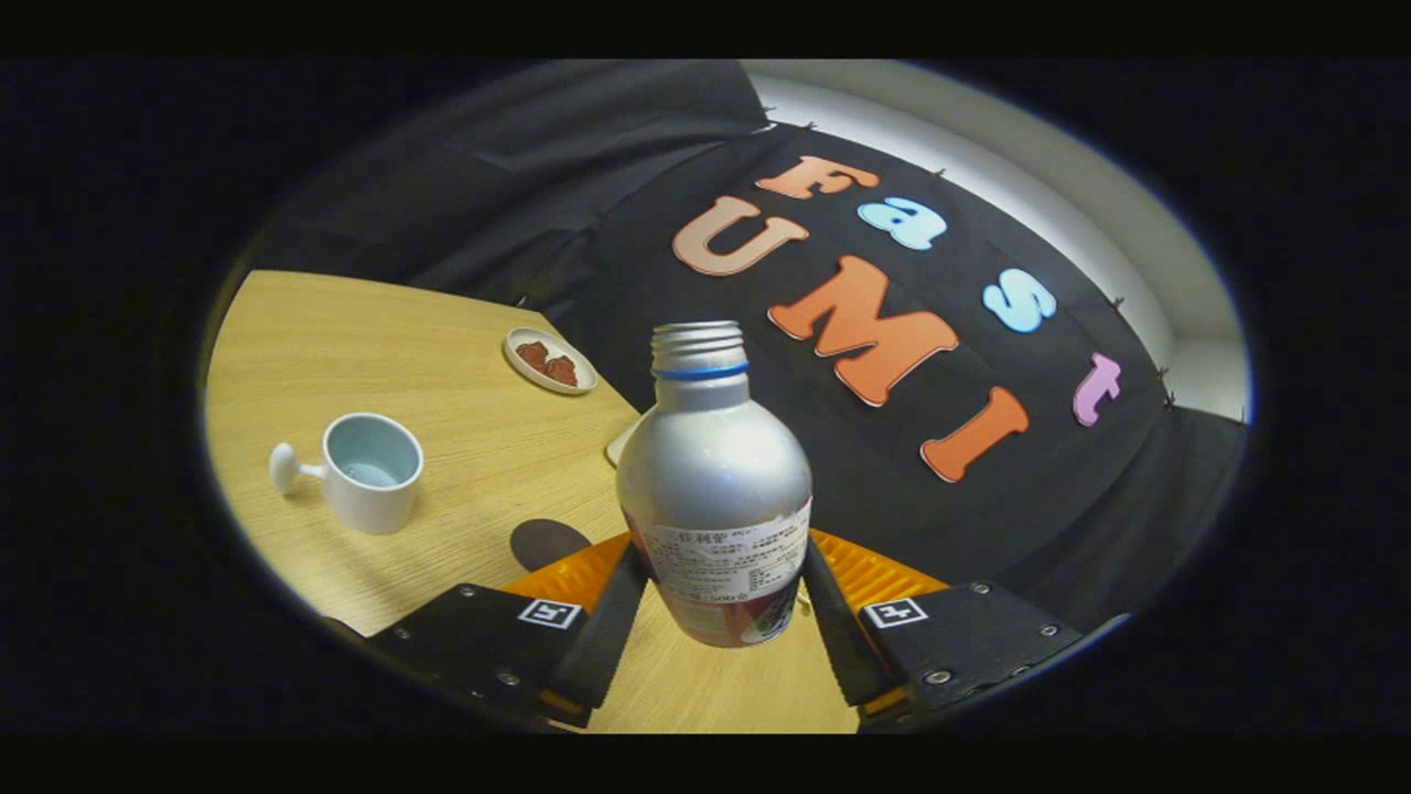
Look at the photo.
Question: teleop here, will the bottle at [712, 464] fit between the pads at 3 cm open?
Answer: No.

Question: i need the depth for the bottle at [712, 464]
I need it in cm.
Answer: Around 9.8 cm.

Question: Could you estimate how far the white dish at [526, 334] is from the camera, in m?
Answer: Around 0.615 m.

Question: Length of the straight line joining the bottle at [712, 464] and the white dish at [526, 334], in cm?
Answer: Around 66.2 cm.

